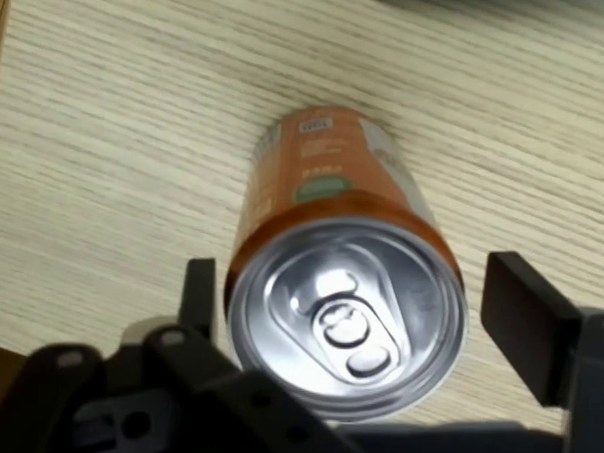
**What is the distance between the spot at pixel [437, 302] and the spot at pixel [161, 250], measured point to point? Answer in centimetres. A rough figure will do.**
Around 14 cm.

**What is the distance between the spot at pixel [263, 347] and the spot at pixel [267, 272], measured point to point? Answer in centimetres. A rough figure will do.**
Around 2 cm.

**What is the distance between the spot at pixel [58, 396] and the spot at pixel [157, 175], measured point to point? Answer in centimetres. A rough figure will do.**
Around 15 cm.

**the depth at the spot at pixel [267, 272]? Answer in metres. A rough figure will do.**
It's roughly 0.14 m from the lens.

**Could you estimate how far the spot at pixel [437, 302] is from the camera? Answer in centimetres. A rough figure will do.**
It's about 14 cm away.

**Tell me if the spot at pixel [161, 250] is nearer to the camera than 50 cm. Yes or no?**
Yes

